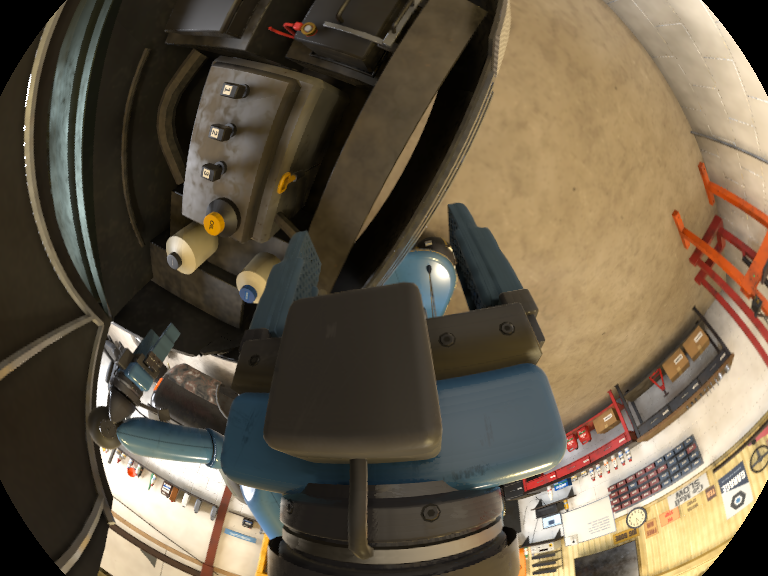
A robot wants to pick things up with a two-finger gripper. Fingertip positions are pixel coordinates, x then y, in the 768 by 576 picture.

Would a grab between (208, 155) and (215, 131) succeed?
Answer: No

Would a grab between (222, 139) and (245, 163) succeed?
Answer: No

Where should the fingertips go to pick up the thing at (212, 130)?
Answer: [[220, 145], [229, 117]]

